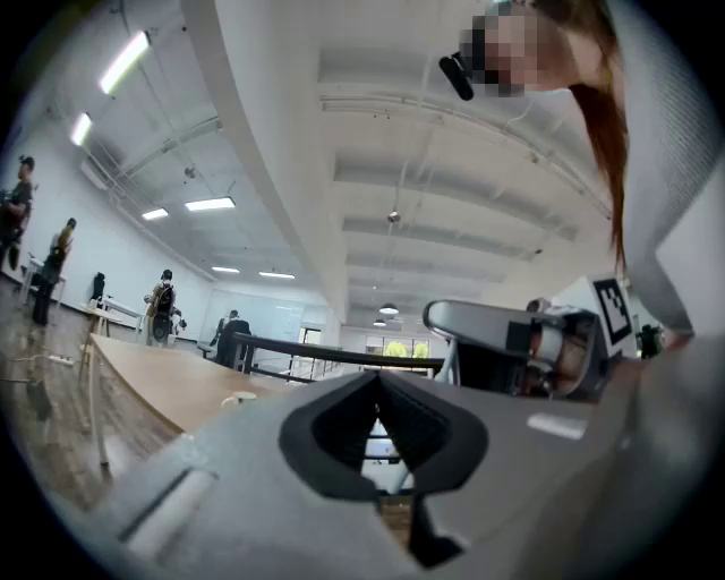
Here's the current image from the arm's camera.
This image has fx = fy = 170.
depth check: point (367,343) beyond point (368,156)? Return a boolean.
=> true
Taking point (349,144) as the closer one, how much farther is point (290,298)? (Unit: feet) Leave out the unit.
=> 10.9
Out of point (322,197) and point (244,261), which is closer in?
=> point (322,197)
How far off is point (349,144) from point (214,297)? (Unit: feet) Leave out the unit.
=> 19.7
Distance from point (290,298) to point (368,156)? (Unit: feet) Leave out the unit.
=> 15.0
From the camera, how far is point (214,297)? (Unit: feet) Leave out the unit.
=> 15.2
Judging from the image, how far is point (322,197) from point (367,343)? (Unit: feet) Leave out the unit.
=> 15.8
